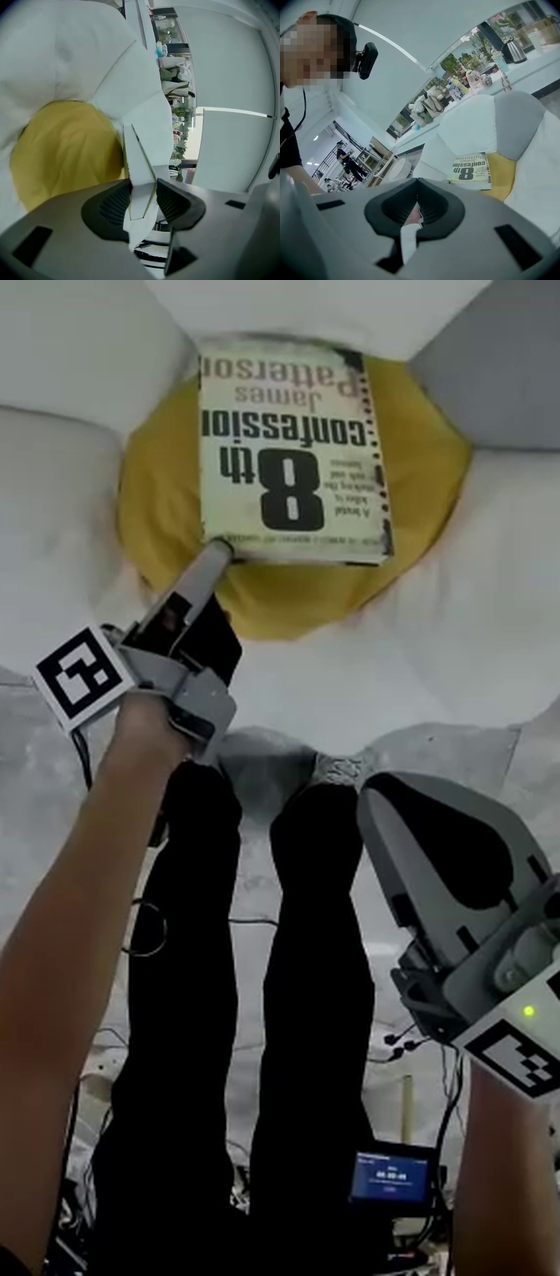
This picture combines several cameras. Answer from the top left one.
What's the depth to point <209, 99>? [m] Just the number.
0.721
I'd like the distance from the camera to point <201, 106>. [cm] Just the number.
78.2
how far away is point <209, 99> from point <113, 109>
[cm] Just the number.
107.4
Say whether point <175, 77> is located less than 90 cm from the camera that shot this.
yes
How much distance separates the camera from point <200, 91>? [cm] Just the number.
72.4
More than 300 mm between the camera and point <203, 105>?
yes
